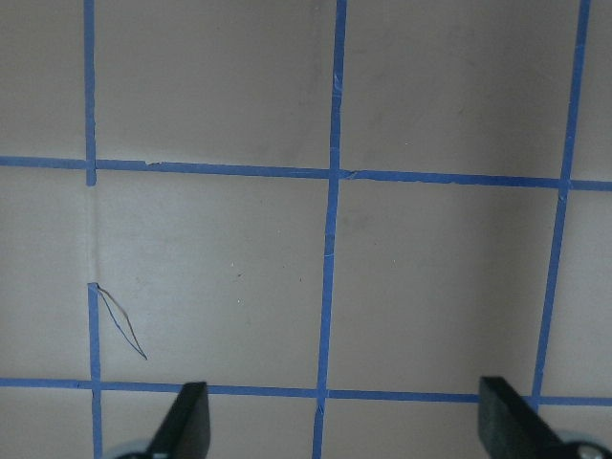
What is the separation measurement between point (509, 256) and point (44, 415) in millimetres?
533

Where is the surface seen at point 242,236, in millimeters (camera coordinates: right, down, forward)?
(-68, 7, 461)

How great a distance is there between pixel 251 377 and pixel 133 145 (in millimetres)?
272

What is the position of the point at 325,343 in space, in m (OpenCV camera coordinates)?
(0.019, 0.123, 0.479)

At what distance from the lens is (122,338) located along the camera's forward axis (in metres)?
0.48

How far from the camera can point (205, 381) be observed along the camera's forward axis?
48.4 centimetres

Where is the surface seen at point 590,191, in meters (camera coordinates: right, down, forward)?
(0.291, -0.039, 0.457)

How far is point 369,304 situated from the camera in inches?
18.63

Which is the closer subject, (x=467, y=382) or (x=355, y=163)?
(x=355, y=163)

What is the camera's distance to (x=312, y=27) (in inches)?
16.92

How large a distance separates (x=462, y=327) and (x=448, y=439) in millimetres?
132

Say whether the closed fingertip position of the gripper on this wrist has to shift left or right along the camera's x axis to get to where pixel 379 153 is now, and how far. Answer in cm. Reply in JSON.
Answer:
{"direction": "right", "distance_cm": 6.0}

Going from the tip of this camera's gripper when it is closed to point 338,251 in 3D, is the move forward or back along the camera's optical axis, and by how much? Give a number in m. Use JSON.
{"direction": "forward", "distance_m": 0.304}

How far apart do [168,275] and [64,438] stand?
0.23 meters

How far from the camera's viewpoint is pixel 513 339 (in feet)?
1.58

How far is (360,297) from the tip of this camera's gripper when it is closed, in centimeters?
31.5

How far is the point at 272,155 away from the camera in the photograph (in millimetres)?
448

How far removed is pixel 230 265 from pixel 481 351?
28.6cm

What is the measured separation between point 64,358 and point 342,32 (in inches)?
17.54

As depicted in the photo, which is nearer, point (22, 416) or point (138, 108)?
point (138, 108)

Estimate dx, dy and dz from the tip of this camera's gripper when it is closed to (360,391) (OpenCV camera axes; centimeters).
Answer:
(4.5, 12.0, 32.8)

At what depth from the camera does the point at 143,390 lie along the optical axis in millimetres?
486

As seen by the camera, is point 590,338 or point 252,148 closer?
point 252,148

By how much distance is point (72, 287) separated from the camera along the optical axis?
18.37 inches

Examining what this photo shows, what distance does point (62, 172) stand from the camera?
44.8 centimetres
